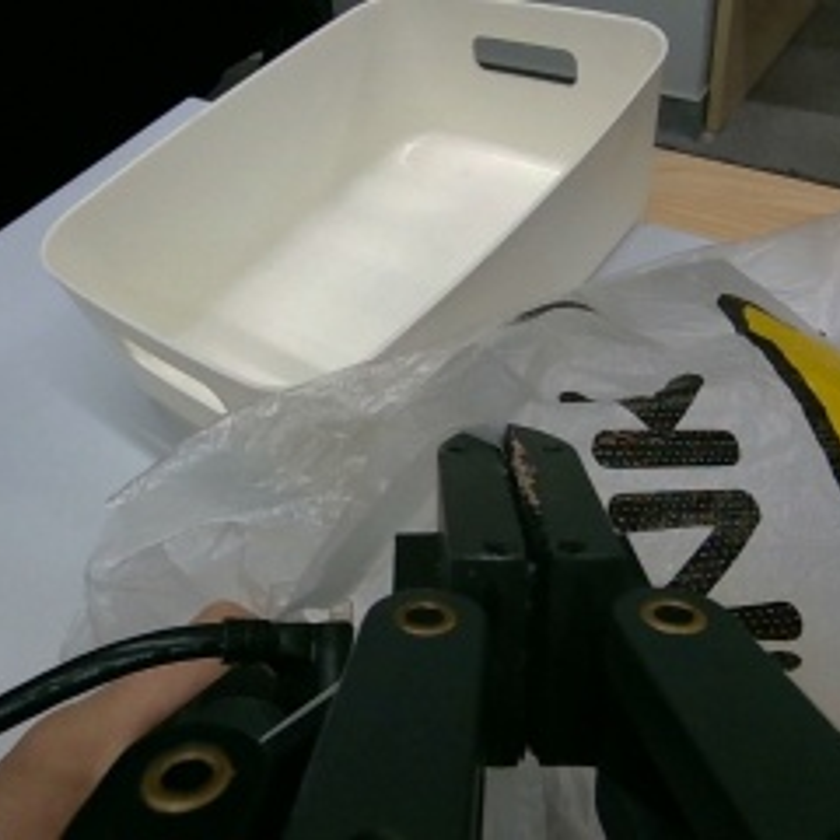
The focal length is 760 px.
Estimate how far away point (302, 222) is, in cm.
46.5
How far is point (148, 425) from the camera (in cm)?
39.0
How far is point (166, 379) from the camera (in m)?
0.331
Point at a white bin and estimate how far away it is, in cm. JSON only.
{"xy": [397, 190], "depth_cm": 47.7}
